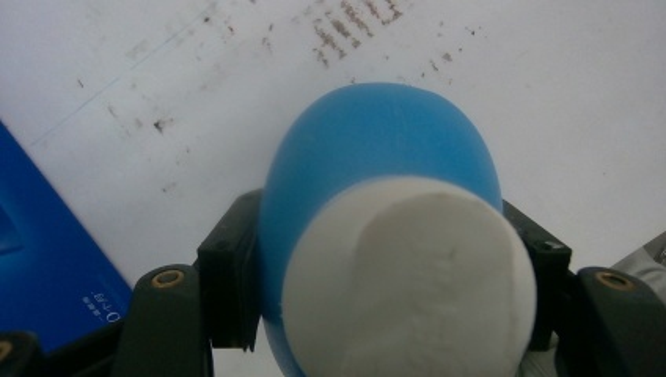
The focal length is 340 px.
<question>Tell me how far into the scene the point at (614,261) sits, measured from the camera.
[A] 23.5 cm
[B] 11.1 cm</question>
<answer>[A]</answer>
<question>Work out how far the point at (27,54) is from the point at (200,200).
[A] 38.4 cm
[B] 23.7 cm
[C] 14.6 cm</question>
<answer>[C]</answer>
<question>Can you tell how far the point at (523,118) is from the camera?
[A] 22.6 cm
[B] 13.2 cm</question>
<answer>[A]</answer>
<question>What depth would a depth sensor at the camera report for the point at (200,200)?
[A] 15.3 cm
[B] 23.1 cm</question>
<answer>[B]</answer>
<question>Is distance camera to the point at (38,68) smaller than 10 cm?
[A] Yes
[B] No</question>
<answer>[B]</answer>
